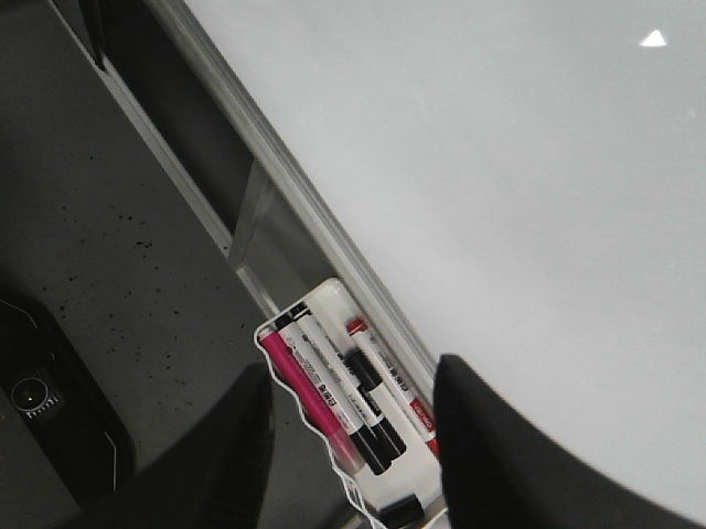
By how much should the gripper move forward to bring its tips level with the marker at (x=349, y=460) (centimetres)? 24.0 centimeters
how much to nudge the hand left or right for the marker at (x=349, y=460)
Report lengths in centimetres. 0.4 centimeters left
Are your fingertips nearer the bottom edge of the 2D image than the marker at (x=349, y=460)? no
